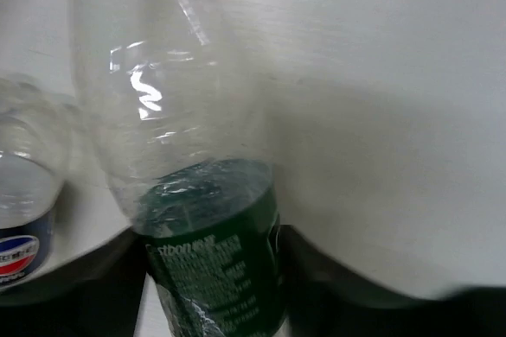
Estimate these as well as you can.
Query: Checking alignment with the blue-and-white-label bottle located at <1, 233>: does the arm go left or right? Answer in a sentence.
Result: With the gripper as reference, the blue-and-white-label bottle located at <1, 233> sits to the left.
Query: Please find the distance between the green-label bottle located at <208, 242> and the gripper's fingertips. Reply in plain English.
Result: Distance from the fingertips to the green-label bottle located at <208, 242>: 5 cm.
